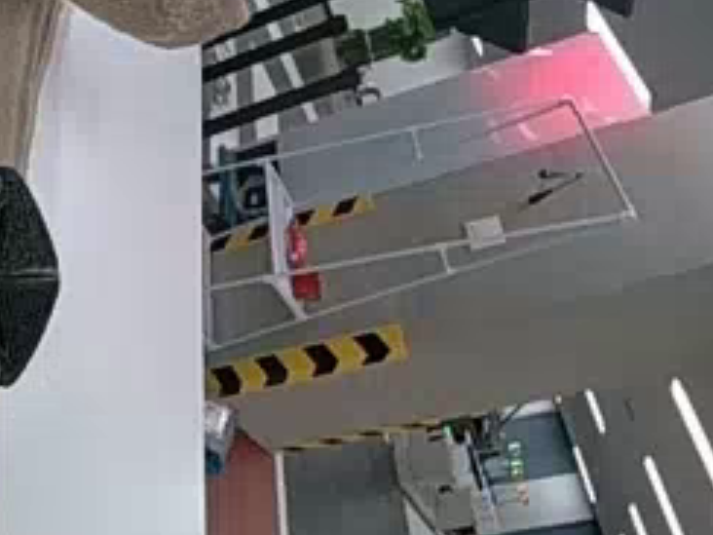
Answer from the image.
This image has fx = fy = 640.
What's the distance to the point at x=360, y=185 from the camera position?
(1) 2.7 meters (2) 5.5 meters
1
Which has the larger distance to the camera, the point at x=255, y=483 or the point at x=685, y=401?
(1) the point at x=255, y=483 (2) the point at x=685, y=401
2
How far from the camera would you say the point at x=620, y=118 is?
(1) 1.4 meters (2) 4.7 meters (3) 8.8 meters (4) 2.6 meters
4
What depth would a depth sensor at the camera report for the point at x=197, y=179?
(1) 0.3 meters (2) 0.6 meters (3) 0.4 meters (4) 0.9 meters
2
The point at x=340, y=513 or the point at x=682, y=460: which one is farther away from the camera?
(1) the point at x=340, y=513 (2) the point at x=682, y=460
2
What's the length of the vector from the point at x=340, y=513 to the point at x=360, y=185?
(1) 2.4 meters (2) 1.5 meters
1
